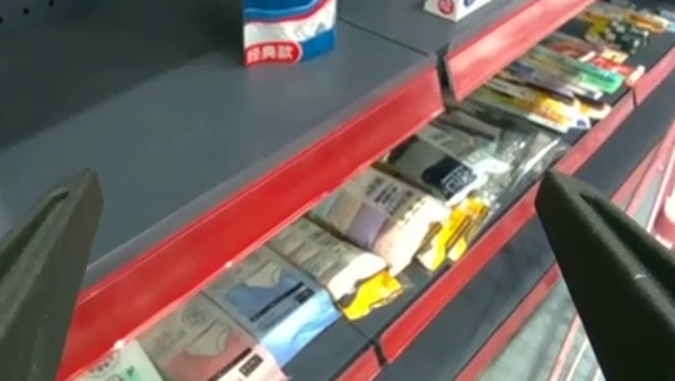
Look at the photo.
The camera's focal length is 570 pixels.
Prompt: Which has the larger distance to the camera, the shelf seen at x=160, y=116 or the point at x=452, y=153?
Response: In terms of distance to the camera, between the shelf seen at x=160, y=116 and the point at x=452, y=153 the larger belongs to the point at x=452, y=153.

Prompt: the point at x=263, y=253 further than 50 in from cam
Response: No.

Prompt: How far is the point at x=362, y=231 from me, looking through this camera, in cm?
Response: Seen from the camera, the point at x=362, y=231 lies at a depth of 84.9 cm.

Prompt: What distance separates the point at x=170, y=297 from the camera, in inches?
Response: In this image, the depth of the point at x=170, y=297 is roughly 12.5 in.

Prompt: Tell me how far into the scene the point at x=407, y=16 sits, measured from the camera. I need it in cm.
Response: The depth of the point at x=407, y=16 is 53.1 cm.

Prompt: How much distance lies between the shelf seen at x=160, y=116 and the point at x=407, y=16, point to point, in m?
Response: The actual distance between the shelf seen at x=160, y=116 and the point at x=407, y=16 is close to 0.254 m.

